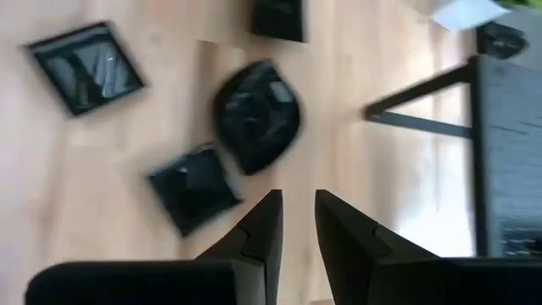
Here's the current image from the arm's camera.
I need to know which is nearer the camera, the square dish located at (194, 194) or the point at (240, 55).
The square dish located at (194, 194)

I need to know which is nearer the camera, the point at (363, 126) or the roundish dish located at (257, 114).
The roundish dish located at (257, 114)

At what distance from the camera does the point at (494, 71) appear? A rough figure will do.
20 cm

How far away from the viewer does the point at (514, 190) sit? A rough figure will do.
19 cm

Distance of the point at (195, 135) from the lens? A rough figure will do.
25 cm

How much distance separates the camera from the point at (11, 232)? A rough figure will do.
19 cm

